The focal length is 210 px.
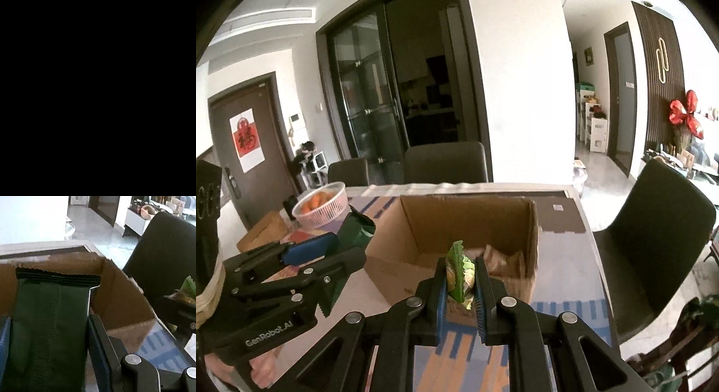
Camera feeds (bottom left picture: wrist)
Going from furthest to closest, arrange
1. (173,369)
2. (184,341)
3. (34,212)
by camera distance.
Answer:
1. (34,212)
2. (184,341)
3. (173,369)

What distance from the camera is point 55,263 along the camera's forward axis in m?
0.312

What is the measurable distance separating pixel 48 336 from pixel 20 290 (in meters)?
0.033

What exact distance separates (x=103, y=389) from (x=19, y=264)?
9.72 inches

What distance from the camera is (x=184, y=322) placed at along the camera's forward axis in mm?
142

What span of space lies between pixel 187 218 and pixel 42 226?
246.5 cm

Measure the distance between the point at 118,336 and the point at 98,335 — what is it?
0.133 meters

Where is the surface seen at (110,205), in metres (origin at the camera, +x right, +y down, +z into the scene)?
(0.255, -1.446, 3.317)

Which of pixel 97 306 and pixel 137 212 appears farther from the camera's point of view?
pixel 137 212

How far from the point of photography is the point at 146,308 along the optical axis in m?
0.275

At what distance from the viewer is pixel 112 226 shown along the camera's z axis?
296.8 cm

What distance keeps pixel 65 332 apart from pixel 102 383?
0.039 metres

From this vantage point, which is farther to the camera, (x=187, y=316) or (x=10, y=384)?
(x=187, y=316)

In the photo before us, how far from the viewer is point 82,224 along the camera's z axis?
9.277 ft

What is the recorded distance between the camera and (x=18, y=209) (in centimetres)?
124.0

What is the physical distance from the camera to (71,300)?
0.405ft

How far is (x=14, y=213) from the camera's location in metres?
1.240

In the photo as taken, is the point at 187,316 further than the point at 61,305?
Yes

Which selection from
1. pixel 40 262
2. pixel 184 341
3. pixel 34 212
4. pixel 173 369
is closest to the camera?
pixel 40 262

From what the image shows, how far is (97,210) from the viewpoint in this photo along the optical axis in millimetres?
3452

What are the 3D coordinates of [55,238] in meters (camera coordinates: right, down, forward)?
(-0.309, -0.414, 1.518)

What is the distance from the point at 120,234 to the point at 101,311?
2.577 metres

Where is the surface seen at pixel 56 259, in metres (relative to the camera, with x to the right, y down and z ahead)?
(-0.062, -0.052, 0.313)
